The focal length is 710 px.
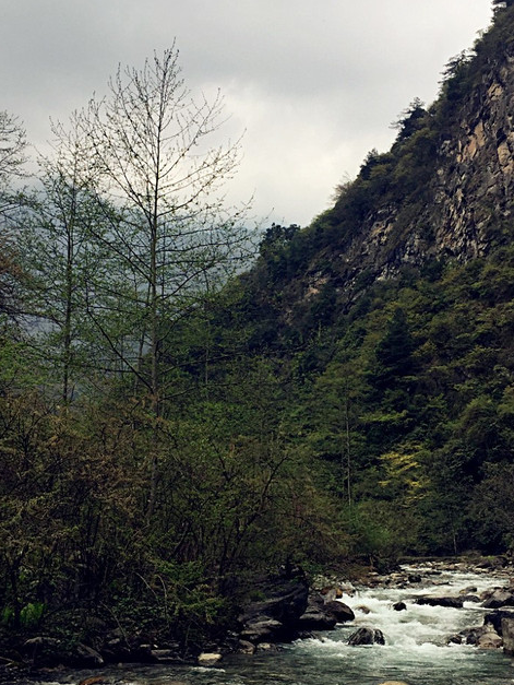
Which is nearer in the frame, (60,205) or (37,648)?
(37,648)

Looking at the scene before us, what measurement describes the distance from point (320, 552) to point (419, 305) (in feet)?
149

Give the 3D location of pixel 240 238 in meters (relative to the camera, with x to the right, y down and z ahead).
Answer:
(-0.31, -2.00, 14.40)

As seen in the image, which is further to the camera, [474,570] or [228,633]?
[474,570]

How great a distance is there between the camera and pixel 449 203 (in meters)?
73.2

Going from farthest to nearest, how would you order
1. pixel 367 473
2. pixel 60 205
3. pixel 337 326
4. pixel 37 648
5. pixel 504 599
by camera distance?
pixel 337 326, pixel 367 473, pixel 504 599, pixel 60 205, pixel 37 648

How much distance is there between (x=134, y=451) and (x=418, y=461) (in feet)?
114

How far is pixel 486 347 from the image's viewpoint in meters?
51.8

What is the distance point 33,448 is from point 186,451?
10.6 feet

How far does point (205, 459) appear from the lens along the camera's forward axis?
546 inches

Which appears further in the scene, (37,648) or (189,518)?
(189,518)

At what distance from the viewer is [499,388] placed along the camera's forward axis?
48030 millimetres

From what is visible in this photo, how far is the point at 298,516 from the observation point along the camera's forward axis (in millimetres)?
15287

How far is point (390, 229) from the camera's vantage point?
81139 mm

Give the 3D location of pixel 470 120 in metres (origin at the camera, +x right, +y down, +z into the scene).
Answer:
(22.42, -22.91, 77.31)

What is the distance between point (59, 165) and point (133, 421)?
19.4ft

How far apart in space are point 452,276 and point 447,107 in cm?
2911

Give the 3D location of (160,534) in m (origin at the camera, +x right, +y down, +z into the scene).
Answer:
(-1.78, 3.56, 12.96)

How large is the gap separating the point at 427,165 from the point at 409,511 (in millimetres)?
52516

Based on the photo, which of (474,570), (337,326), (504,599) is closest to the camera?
(504,599)

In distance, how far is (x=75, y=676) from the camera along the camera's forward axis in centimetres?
1049

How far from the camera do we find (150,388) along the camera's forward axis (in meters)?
14.4

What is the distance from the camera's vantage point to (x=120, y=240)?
48.0 ft
